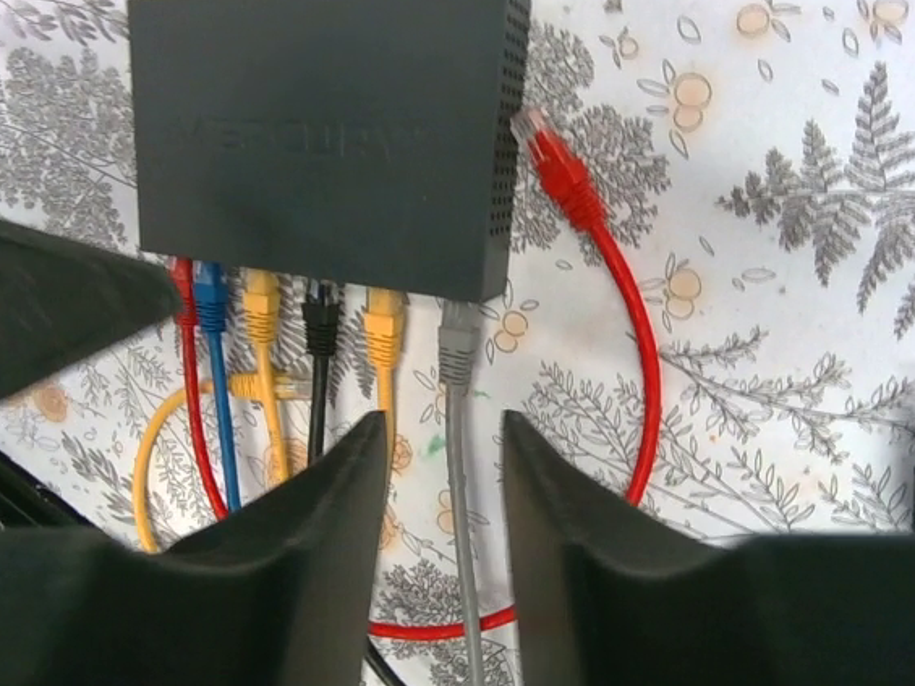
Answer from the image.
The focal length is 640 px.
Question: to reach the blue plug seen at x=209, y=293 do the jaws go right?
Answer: no

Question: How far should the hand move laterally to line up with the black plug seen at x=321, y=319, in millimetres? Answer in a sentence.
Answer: The sideways correction needed to align the end effector with the black plug seen at x=321, y=319 is 49 mm to the left.

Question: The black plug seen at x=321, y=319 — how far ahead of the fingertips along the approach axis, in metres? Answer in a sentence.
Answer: Projected onto the approach axis, the distance from the fingertips to the black plug seen at x=321, y=319 comes to 0.088 m.

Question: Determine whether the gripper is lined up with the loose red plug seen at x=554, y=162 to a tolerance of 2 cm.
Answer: no

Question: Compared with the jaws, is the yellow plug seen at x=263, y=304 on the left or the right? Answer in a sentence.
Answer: Relative to the end effector, the yellow plug seen at x=263, y=304 falls on the left.

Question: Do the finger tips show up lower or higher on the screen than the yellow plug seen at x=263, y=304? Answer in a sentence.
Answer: The finger tips are lower in the 2D image.

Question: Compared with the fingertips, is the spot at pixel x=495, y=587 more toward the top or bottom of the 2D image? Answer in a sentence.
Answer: The spot at pixel x=495, y=587 is nearer the bottom of the 2D image than the fingertips.

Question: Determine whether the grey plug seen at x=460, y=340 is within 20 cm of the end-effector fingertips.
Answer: yes

